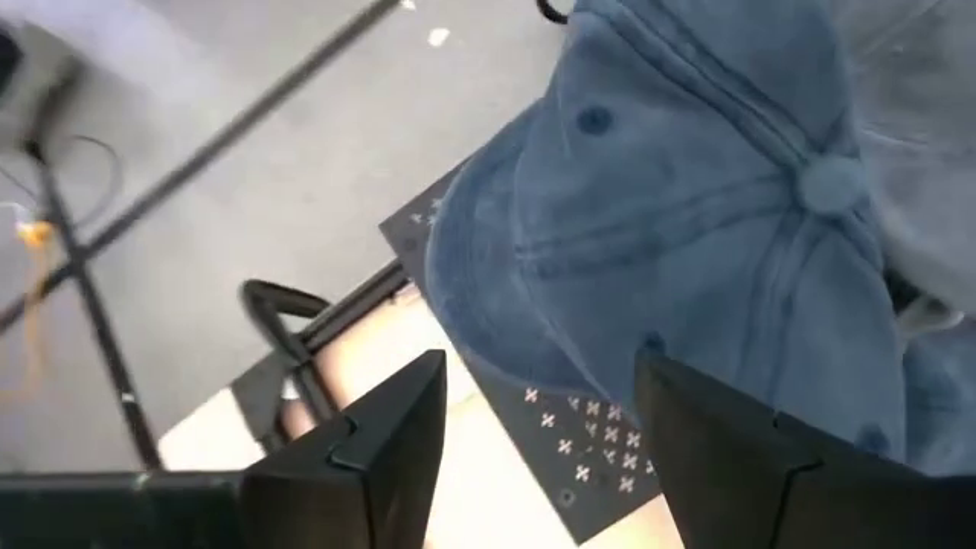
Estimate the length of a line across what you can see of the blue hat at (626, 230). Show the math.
Physical size ≈ 14.6 cm
Endpoints: (433, 230), (874, 230)
Size in pixels = 874 - 433 = 441 px
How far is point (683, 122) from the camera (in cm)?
14.4
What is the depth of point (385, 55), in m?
1.566
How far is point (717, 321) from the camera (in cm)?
15.2
